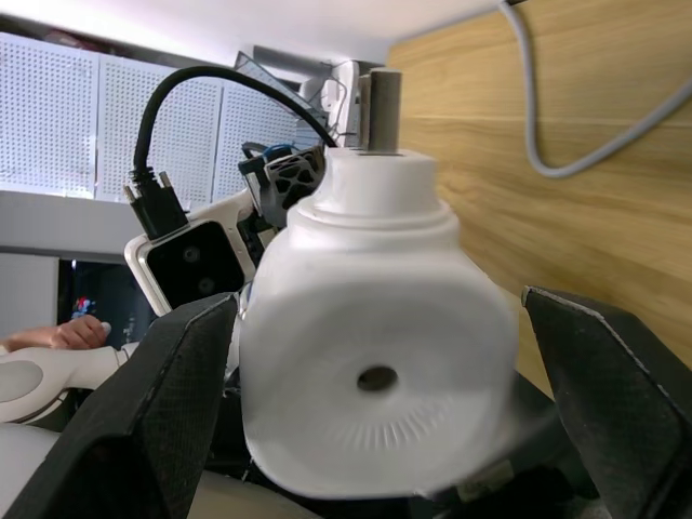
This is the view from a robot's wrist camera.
(1) The heater seen at (372, 372) is how far from the camera?
1) 93 millimetres 2) 48 millimetres
Solution: 1
(2) What is the depth value of the spot at (271, 43)?
1) 378 millimetres 2) 3957 millimetres 3) 827 millimetres 4) 1809 millimetres
Solution: 3
(3) need distance the spot at (271, 43) to the spot at (301, 171)
1) 7034 millimetres 2) 1587 millimetres 3) 754 millimetres 4) 3341 millimetres
Solution: 3
